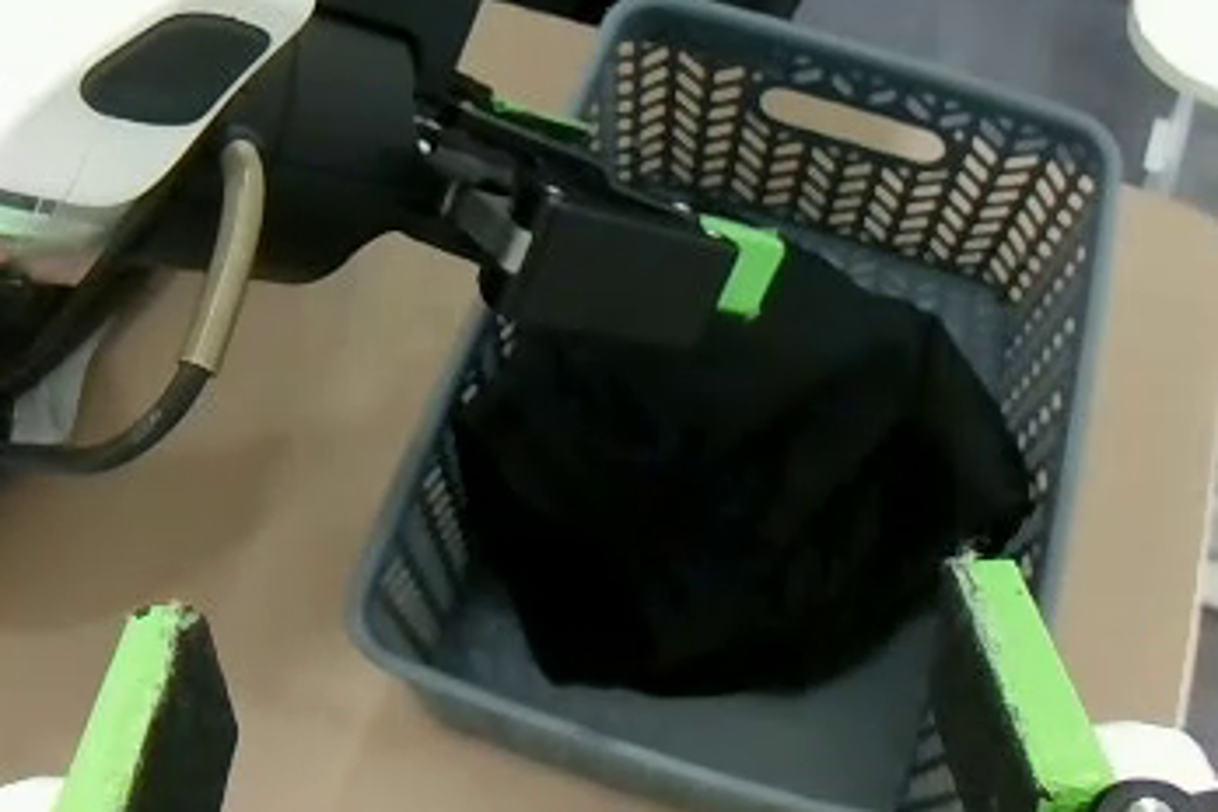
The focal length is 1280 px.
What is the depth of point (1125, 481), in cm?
56.1
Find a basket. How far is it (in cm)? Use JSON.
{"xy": [960, 197], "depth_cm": 56.8}
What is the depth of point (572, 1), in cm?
88.6
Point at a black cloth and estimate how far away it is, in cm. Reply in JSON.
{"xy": [719, 519], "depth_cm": 43.8}
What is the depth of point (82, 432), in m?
0.548
